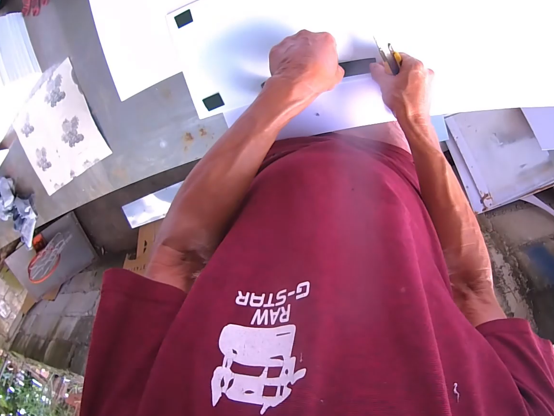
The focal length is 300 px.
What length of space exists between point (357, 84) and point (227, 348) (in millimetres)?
404

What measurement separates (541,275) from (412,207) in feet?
2.81

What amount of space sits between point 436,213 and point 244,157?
24.5 cm

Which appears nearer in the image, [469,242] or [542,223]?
[469,242]

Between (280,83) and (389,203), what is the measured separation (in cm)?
16.8

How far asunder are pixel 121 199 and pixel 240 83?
4.995 ft

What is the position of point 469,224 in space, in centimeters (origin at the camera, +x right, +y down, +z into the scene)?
(24.3, 2.0, 31.7)

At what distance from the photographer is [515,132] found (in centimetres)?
92.9

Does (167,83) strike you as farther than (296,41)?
Yes

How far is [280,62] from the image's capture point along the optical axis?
310 millimetres

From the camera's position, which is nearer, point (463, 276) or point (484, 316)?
point (484, 316)

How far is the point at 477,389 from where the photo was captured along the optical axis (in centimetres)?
14.1

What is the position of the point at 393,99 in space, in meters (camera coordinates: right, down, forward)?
(0.146, -0.143, 0.342)

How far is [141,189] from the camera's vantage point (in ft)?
5.33

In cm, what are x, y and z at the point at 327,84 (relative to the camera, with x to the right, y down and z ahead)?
(5.2, -13.9, 30.7)

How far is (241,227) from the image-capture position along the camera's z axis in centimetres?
28.6

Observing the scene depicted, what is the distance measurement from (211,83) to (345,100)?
22.1 cm

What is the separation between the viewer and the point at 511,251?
807 mm

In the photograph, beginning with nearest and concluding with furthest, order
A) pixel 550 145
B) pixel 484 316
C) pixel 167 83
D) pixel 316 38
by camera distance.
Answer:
pixel 484 316
pixel 316 38
pixel 167 83
pixel 550 145

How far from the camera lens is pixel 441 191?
0.33 meters

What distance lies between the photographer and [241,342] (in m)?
0.18

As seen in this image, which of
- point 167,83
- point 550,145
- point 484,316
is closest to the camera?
point 484,316

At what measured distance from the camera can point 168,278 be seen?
0.27m
